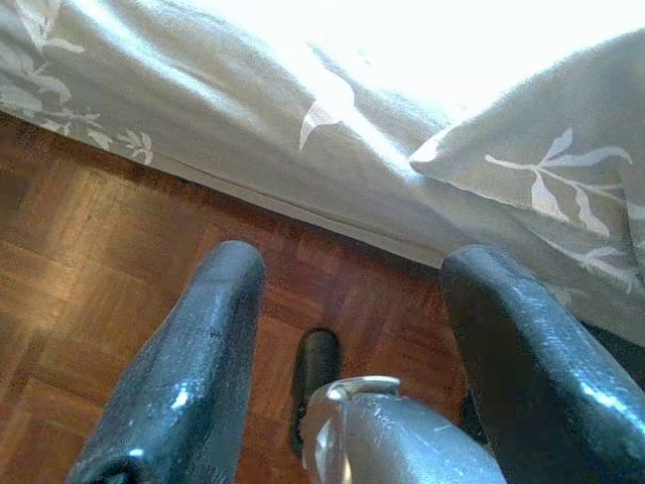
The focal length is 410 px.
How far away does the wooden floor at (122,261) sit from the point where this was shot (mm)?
655 mm
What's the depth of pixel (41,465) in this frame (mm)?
631 mm
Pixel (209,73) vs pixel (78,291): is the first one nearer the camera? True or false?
True
